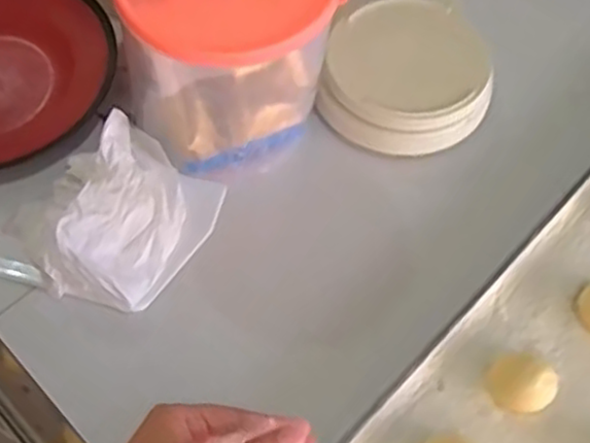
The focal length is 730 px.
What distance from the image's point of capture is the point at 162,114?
546 mm

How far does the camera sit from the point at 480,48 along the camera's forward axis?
2.017 feet

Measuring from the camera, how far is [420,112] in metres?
0.590

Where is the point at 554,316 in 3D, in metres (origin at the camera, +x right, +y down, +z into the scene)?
(0.180, 0.071, 0.552)

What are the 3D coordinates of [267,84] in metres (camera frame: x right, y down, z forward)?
(-0.024, -0.098, 0.556)

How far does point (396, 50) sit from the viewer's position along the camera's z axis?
0.609 meters

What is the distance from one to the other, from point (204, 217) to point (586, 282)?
0.280m

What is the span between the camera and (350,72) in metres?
0.594

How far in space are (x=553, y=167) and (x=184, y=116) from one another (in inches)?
11.09

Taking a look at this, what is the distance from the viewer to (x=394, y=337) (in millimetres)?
524

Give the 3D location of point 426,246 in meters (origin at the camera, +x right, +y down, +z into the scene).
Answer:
(0.094, 0.021, 0.567)

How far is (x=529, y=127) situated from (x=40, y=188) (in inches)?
15.33

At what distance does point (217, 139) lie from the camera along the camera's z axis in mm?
568

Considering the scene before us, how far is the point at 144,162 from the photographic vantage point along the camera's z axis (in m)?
0.569

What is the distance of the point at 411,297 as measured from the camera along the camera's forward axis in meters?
0.545
